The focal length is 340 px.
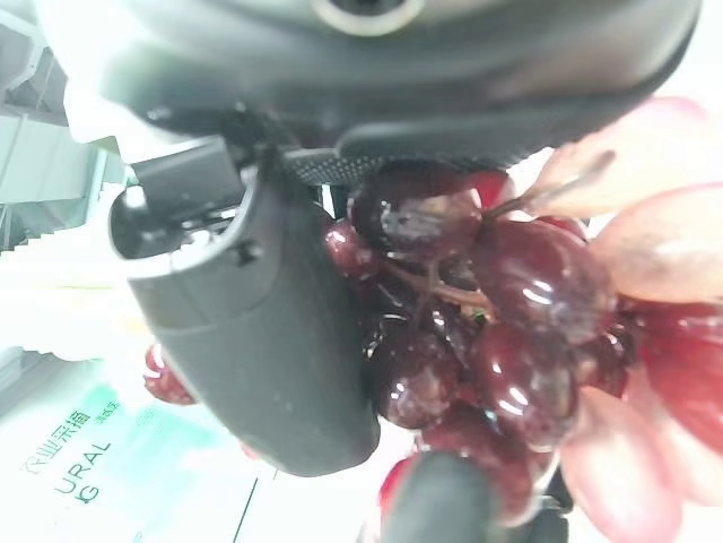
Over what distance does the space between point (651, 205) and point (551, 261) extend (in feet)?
0.08

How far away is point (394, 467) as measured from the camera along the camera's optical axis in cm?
9.0

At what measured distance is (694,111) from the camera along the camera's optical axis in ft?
0.21

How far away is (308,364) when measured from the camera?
0.07 metres

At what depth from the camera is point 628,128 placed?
6.5cm

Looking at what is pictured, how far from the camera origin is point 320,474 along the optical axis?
0.09m

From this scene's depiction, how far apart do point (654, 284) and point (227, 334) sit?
0.08 m

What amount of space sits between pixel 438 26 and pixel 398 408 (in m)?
0.07

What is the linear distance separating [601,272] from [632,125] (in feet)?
0.09

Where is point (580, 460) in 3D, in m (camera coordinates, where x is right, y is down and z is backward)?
(0.049, 0.040, -0.076)

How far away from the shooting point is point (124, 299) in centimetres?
8.8

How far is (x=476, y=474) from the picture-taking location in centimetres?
7.5

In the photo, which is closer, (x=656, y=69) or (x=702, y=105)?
(x=656, y=69)

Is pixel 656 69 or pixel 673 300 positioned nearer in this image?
pixel 656 69

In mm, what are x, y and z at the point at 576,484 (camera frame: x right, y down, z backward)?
(50, 47, -77)

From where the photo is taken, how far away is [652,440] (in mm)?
73

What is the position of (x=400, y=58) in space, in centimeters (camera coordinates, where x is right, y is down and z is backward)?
(0.5, -2.5, -3.8)

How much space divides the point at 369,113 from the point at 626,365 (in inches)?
3.42

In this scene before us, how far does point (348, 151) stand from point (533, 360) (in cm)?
5.4

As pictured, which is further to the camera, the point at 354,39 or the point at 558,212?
the point at 558,212

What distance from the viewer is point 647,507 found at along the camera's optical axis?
0.07 m
